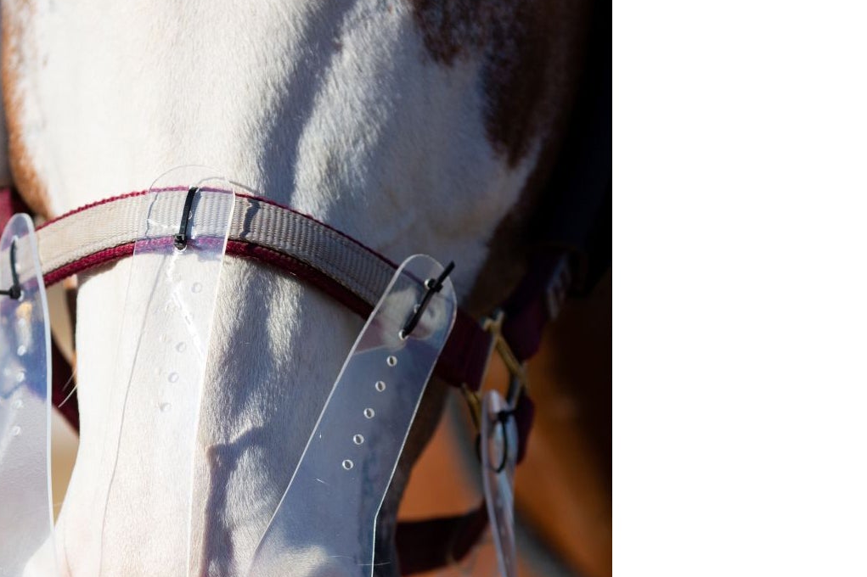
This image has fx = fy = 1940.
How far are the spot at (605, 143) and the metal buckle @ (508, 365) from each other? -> The distance is about 10.8 cm.
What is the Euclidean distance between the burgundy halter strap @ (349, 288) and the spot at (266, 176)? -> About 5.3 cm, straight-line.
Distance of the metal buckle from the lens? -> Roughly 85.7 cm from the viewpoint.
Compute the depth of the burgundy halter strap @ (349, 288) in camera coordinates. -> I'd estimate 74.1 cm.
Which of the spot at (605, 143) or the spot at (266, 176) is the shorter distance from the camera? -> The spot at (266, 176) is closer.
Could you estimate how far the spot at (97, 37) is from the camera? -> Its depth is about 77.3 cm.
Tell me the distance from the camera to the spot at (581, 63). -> 87.5 cm or so.
